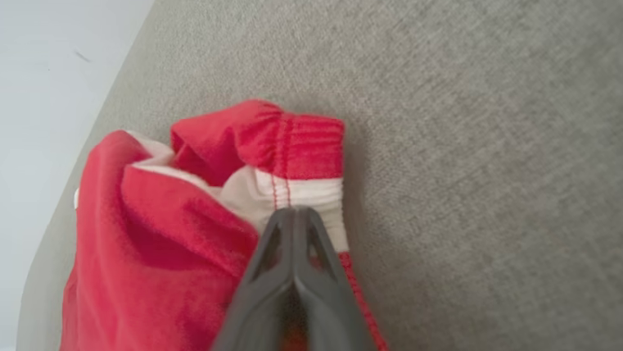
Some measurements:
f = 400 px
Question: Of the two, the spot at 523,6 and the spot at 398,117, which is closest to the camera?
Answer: the spot at 523,6

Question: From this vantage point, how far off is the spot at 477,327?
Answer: 81mm

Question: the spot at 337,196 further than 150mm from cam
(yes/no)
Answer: no

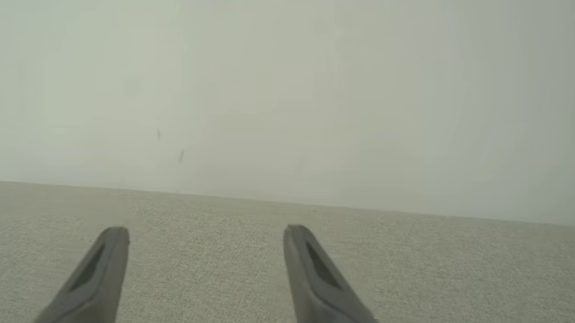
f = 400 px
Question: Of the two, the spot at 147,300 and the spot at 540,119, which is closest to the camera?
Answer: the spot at 147,300

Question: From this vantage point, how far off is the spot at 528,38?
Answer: 436mm

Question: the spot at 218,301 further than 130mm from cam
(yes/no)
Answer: yes

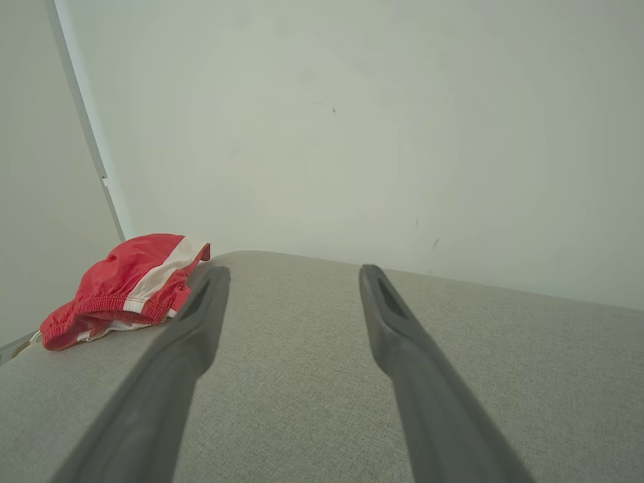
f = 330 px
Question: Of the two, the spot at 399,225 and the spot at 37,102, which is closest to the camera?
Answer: the spot at 399,225

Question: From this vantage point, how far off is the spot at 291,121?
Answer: 653mm

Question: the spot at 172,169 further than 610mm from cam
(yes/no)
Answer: yes

